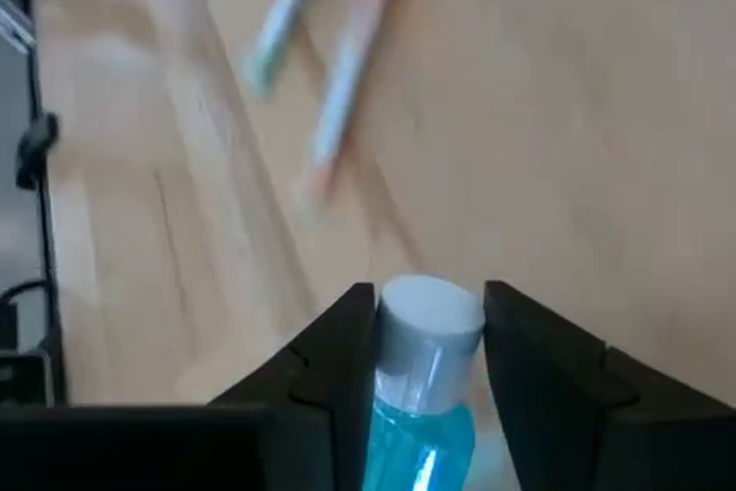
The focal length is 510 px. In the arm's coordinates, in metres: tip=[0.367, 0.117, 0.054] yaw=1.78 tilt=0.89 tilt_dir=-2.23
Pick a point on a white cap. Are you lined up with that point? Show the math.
White cap: pixel (426, 321)
Going straight down, the gripper lands at: (427, 302)
Error right in the picture ≈ 0.007 m
Error up in the picture ≈ -0.005 m
Picture right, in the arm's axes = (cos(yaw), sin(yaw)) = (cos(1.78), sin(1.78)) = (-0.208, 0.978)
Picture up, in the arm's axes = (-sin(yaw), cos(yaw)) = (-0.978, -0.208)
Move = error right × picture right + error up × picture up = 0.007 × (-0.208, 0.978) + (-0.005) × (-0.978, -0.208) = (0.003, 0.008) m
Target = tip + move = (0.367, 0.117) + (0.003, 0.008) = (0.370, 0.125) m
Distance to move = √(0.003² + 0.008²) = 0.009 m
Lined up (within 0.02 m)? 0.009 < 0.02, so yes
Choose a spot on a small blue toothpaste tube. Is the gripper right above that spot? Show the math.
Small blue toothpaste tube: pixel (422, 411)
Going straight down, the gripper lands at: (427, 302)
Error right in the picture ≈ 0.001 m
Error up in the picture ≈ -0.022 m
Picture right, in the arm's axes = (cos(yaw), sin(yaw)) = (cos(1.78), sin(1.78)) = (-0.208, 0.978)
Picture up, in the arm's axes = (-sin(yaw), cos(yaw)) = (-0.978, -0.208)
Move = error right × picture right + error up × picture up = 0.001 × (-0.208, 0.978) + (-0.022) × (-0.978, -0.208) = (0.021, 0.006) m
Target = tip + move = (0.367, 0.117) + (0.021, 0.006) = (0.388, 0.123) m
Distance to move = √(0.021² + 0.006²) = 0.022 m
Lined up (within 0.02 m)? 0.022 ≥ 0.02, so no
